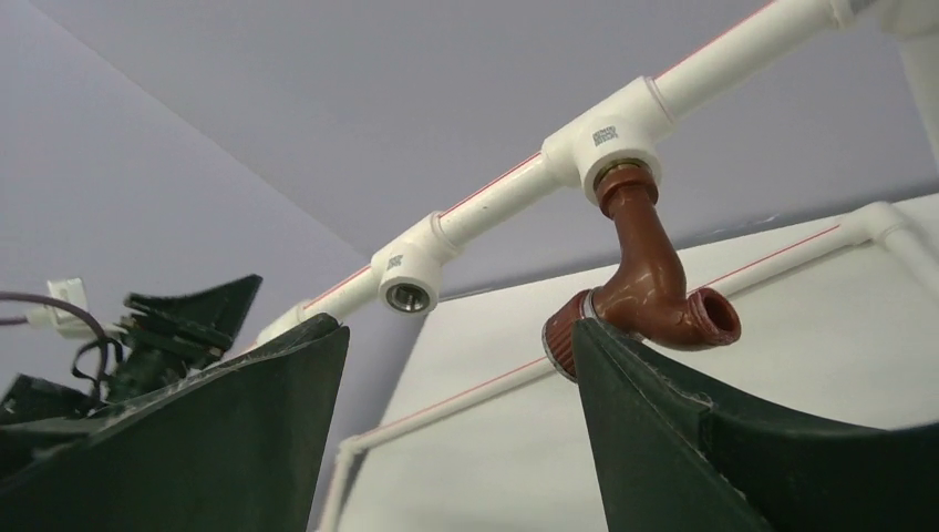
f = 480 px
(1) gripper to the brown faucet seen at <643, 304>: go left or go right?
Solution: right
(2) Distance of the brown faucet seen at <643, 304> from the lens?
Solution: about 18.0 centimeters
